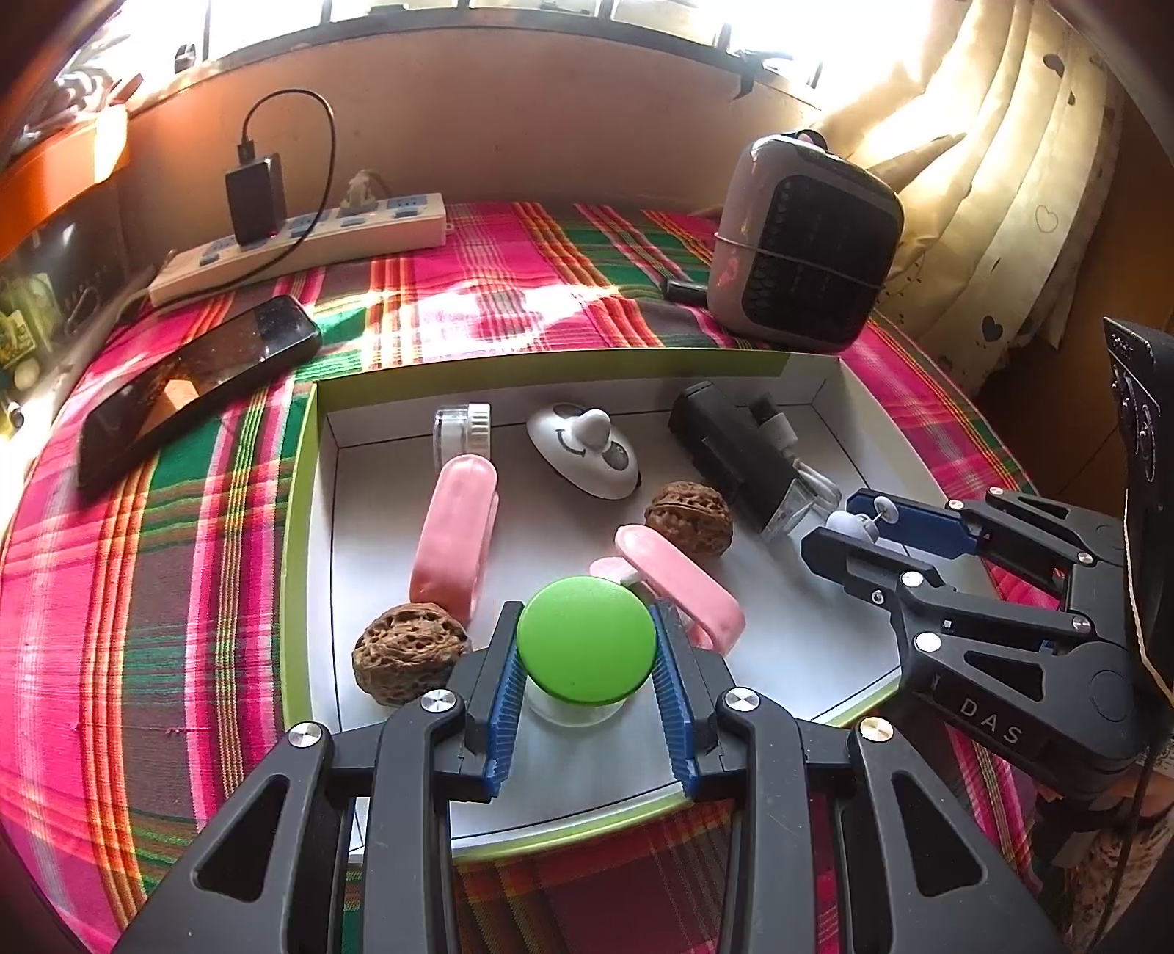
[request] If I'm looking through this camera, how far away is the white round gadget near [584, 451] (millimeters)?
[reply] Approximately 148 mm.
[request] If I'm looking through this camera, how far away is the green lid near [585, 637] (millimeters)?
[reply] Approximately 100 mm.
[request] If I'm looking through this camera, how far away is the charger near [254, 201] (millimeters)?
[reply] Approximately 208 mm.
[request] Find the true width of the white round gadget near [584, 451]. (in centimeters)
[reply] Somewhere near 2.5 cm.
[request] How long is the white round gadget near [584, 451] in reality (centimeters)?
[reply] 4.2 cm end to end.
